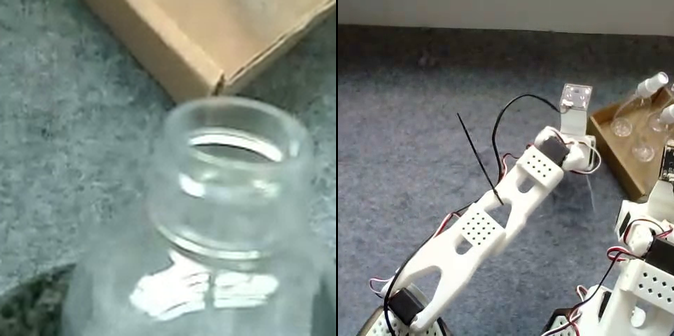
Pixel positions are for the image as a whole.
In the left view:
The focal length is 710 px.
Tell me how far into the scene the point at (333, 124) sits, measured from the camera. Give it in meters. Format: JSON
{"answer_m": 0.219}
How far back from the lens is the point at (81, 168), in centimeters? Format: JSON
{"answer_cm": 21.2}
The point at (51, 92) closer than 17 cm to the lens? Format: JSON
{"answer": false}
